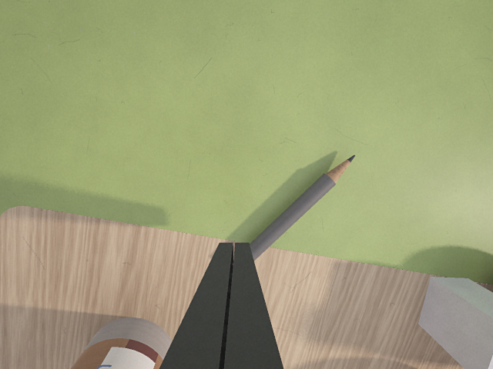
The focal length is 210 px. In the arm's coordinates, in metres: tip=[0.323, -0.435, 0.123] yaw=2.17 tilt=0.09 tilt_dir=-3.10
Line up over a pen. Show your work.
Pen: pixel (297, 209)
Going straight down, the gripper lands at: (234, 231)
Error right in the image ≈ 0.036 m
Error up in the image ≈ 0.017 m
Image right, in the arm's axes = (cos(yaw), sin(yaw)) = (cos(2.17), sin(2.17)) = (-0.564, 0.826)
Image up, in the arm's axes = (-sin(yaw), cos(yaw)) = (-0.826, -0.564)
Move = error right * image right + error up * image up = 0.036 * (-0.564, 0.826) + 0.017 * (-0.826, -0.564) = (-0.034, 0.020) m
Target = tip + move = (0.323, -0.435) + (-0.034, 0.020) = (0.289, -0.415) m
Distance to move = sqrt((-0.034)^2 + 0.020^2) = 0.039 m
Lined up already (within 0.02 m)? 0.039 >= 0.02, so no
